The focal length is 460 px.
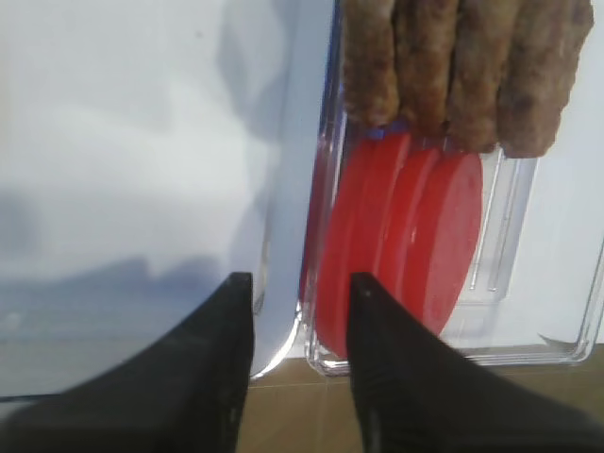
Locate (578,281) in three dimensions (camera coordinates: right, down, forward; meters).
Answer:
(0.156, 0.039, 0.264)

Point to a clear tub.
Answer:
(528, 350)

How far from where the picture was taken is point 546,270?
10.01 inches

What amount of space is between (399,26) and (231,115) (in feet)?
0.252

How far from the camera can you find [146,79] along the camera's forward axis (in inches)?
6.65

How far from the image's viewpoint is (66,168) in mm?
168

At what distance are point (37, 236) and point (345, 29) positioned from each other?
13.3 centimetres

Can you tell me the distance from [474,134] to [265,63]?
0.082 m

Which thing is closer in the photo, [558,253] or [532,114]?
[532,114]

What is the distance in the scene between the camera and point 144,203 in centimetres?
17.9

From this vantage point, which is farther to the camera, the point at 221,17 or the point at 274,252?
the point at 274,252

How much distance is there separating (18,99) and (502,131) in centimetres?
16.9

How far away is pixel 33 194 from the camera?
0.548 feet

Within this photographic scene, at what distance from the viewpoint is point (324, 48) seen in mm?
183

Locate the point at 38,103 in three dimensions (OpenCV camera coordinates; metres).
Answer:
(-0.092, -0.038, 0.161)

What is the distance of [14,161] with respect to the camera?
163 mm

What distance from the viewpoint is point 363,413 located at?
4.02 inches

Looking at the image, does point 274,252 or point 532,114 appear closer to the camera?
point 532,114
